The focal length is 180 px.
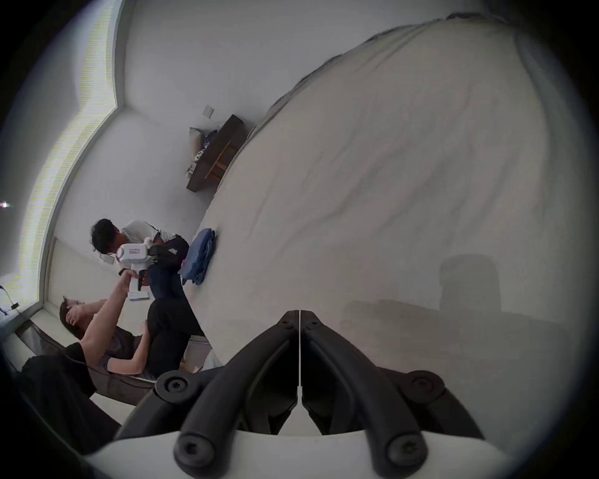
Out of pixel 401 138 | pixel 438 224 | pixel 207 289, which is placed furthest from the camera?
pixel 207 289

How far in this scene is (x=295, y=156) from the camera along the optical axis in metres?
0.38

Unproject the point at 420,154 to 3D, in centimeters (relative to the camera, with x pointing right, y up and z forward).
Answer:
(13.5, 9.5, 15.2)

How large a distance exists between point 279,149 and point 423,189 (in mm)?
448

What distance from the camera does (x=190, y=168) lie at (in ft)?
5.12

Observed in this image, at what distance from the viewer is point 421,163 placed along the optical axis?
0.15 m

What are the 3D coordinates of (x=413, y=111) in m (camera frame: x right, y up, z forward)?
(0.164, 0.184, 0.176)

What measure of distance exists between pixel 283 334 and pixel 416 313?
10.2cm

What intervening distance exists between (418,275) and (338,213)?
0.390 ft

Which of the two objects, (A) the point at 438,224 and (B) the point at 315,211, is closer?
(A) the point at 438,224

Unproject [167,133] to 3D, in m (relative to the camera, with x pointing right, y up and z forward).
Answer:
(-1.699, 1.363, 1.591)

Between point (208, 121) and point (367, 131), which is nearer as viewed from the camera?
point (367, 131)

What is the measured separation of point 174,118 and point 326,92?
2141mm

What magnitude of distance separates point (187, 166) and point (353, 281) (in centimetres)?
244.1

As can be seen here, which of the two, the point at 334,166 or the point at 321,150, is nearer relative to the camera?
the point at 334,166

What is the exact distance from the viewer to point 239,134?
152.0 cm

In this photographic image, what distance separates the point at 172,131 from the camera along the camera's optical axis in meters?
1.63

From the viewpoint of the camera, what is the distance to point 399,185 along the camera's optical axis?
6.36 inches

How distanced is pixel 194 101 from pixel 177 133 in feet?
2.19

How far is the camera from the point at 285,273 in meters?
0.23

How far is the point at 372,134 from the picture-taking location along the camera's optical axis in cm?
22.1

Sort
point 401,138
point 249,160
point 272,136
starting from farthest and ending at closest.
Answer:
point 249,160, point 272,136, point 401,138

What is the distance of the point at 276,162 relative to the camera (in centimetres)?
45.4
